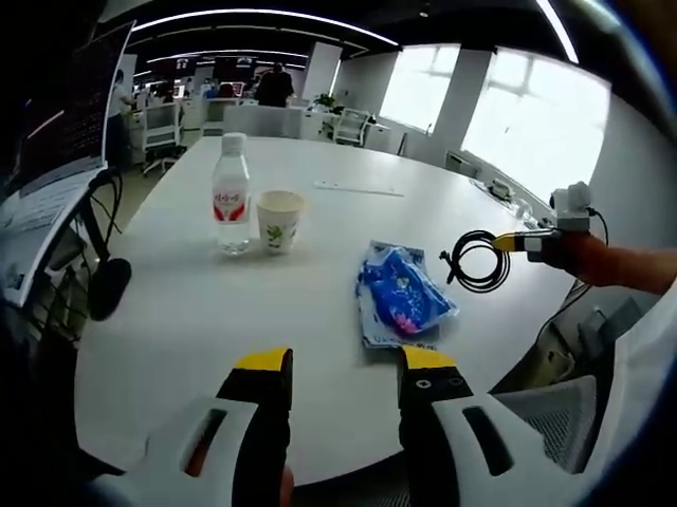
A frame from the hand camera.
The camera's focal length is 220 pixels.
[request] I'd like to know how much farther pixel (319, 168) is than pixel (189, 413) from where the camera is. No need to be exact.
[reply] around 647 mm
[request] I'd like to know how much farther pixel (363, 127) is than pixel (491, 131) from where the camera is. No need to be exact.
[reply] around 1042 mm
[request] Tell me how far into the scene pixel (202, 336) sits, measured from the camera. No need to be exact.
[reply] around 198 mm
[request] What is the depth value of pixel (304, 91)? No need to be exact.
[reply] around 4466 mm
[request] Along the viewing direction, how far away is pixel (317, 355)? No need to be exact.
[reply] around 224 mm
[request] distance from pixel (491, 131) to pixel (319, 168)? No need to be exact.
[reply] around 2643 mm
